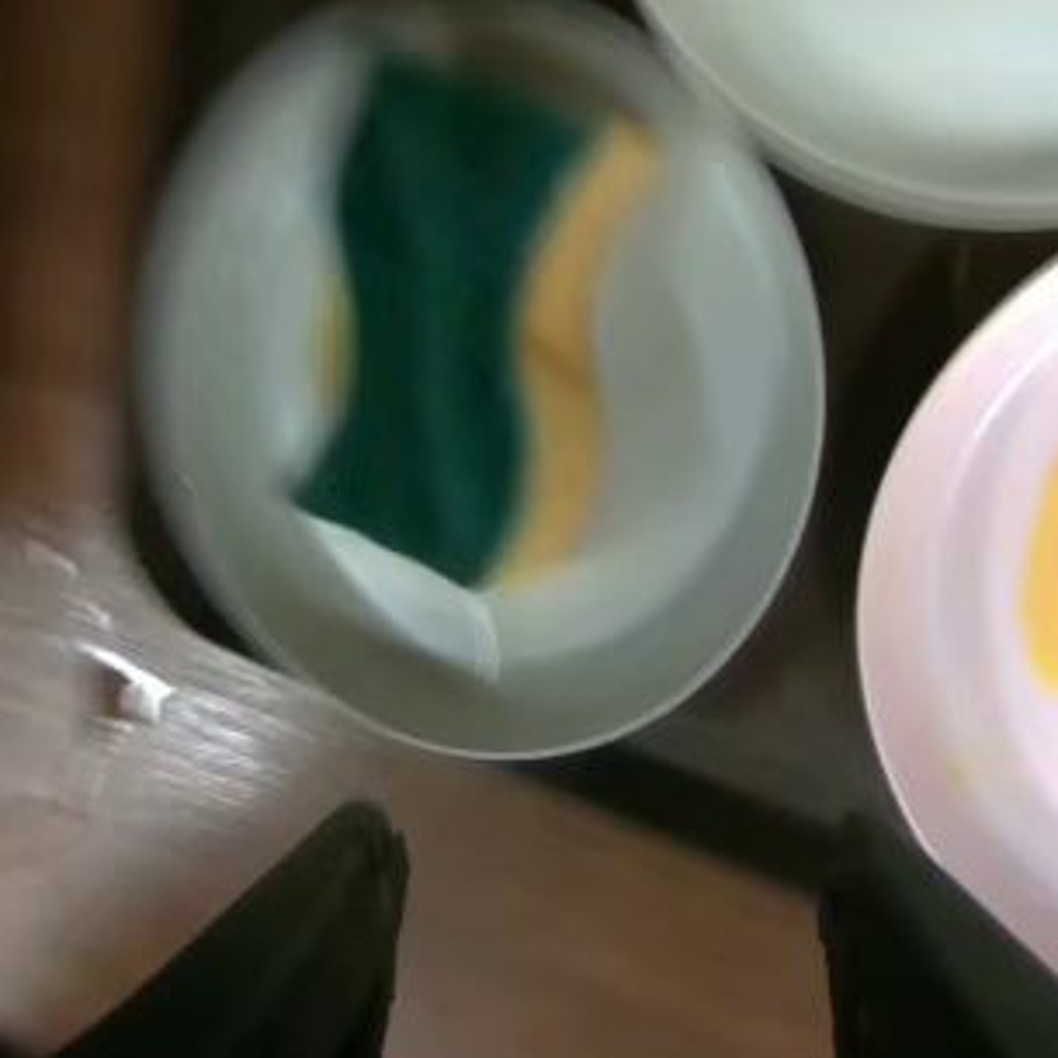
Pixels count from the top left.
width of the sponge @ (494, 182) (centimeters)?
About 6.9 centimeters, judging by the image.
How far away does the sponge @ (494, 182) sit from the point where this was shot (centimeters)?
I'd estimate 28.0 centimeters.
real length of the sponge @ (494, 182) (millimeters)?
I'd say 125 millimeters.
